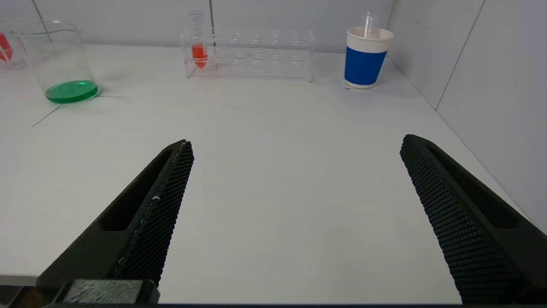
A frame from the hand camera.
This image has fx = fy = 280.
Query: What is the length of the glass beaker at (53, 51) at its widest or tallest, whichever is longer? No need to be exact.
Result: The real-world length of the glass beaker at (53, 51) comes to approximately 13 cm.
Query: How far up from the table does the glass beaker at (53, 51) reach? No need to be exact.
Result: As it sits, the glass beaker at (53, 51) is 10 cm tall.
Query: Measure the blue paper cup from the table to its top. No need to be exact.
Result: In this pose, the height of the blue paper cup is 9 cm.
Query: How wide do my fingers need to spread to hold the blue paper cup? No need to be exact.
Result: Side to side, the width of the blue paper cup is about 6 cm.
